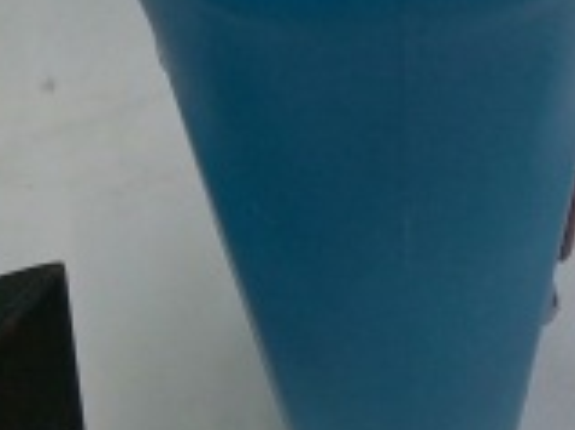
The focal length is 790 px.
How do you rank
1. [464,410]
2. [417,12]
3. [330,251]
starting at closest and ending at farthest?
1. [417,12]
2. [330,251]
3. [464,410]

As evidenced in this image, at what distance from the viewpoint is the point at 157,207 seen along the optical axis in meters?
0.242

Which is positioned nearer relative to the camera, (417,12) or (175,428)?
(417,12)

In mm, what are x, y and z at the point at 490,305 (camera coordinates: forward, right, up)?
(86, 23, -10)

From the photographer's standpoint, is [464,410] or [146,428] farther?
[146,428]

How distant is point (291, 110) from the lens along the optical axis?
62 millimetres

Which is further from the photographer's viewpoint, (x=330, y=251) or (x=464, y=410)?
(x=464, y=410)

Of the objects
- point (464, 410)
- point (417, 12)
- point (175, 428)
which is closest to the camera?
point (417, 12)

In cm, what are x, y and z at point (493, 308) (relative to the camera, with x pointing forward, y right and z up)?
(8.7, 2.4, -1.1)

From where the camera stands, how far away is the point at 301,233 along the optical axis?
7.5 centimetres

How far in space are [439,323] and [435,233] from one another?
0.054ft

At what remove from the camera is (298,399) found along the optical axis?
0.108 metres

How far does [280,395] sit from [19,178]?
170mm

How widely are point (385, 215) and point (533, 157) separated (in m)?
0.015

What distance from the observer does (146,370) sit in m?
0.209

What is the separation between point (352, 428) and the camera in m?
0.107

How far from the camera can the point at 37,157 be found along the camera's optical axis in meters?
0.262

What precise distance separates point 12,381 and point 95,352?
137 millimetres

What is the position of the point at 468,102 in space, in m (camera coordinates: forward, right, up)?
(0.061, 0.014, 0.009)

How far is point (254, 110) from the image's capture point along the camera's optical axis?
64 millimetres

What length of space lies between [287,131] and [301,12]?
0.013 metres

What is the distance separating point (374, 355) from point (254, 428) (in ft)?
0.367

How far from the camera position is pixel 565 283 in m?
0.206
